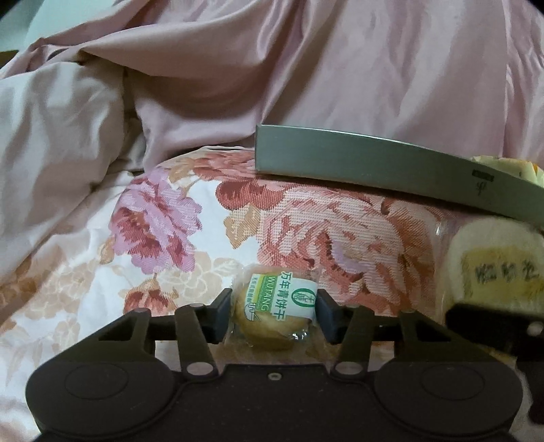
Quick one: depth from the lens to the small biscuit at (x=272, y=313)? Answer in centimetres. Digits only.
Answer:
13.3
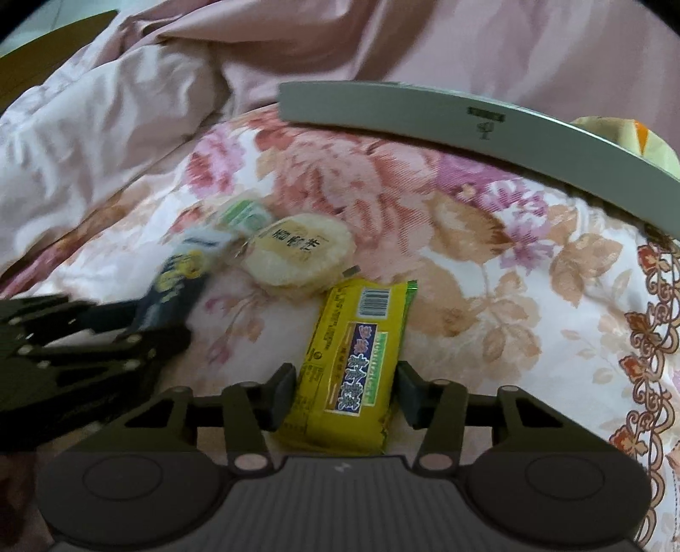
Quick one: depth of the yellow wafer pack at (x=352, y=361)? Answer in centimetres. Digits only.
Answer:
14.0
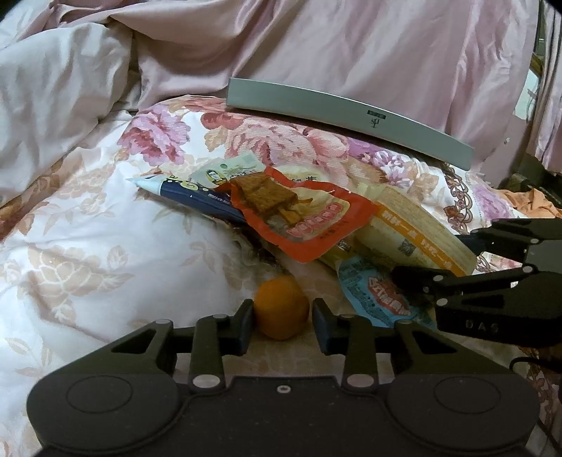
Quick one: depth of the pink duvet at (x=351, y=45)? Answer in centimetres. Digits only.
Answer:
46.6
